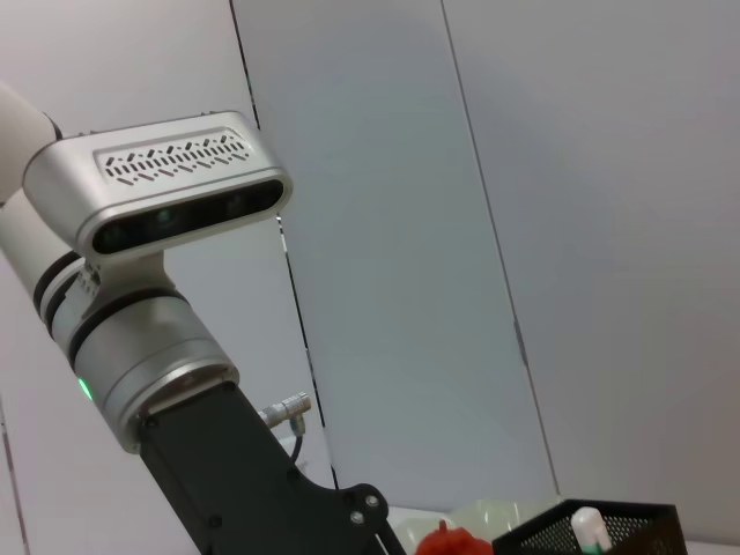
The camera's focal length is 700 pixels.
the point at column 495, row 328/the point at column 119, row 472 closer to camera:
point at column 495, row 328
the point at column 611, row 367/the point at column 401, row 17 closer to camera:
point at column 611, row 367
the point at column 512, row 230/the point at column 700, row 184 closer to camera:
point at column 700, row 184
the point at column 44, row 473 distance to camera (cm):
83.4
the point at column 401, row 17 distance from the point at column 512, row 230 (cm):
28.2
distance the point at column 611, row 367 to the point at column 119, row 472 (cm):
60.5
